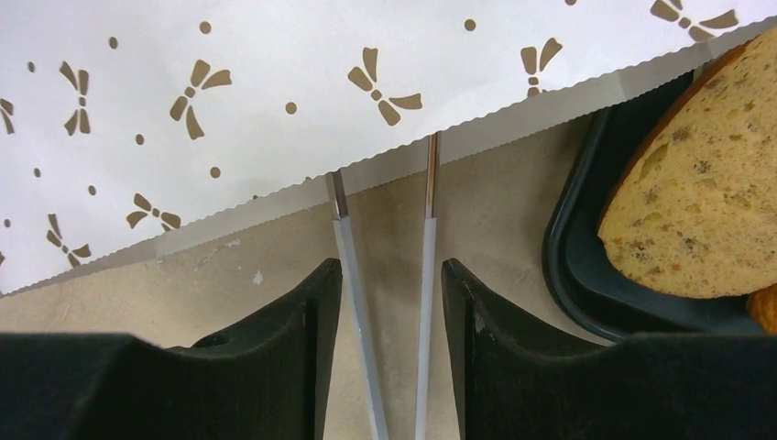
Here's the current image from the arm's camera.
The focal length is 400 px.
Q1. If something struck the paper at column 160, row 89 on its left as seen in the photo, would the paper at column 160, row 89 move toward the middle or the edge of the frame?
A1. The middle

Q2. If this picture were projected onto a screen, which side would the tan slice at column 689, row 220 be on for the audience in front: left or right?
A2. Right

Q3. If the gripper shifted slightly right, as seen from its camera, would its distance to the tan slice at column 689, row 220 become smaller or larger?
A3. Smaller

